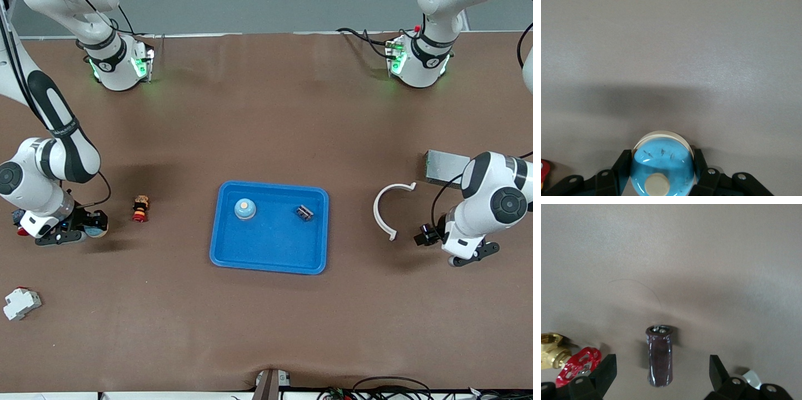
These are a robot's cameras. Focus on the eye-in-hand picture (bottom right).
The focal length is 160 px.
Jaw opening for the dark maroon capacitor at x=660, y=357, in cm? That'd be about 2.5 cm.
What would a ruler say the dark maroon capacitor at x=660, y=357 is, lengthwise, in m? Approximately 0.067 m.
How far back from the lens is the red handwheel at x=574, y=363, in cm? Looks like 15.5 cm.
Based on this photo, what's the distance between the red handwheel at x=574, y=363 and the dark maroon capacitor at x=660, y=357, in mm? roughly 85 mm
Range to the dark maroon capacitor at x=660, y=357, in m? Close to 0.163 m.
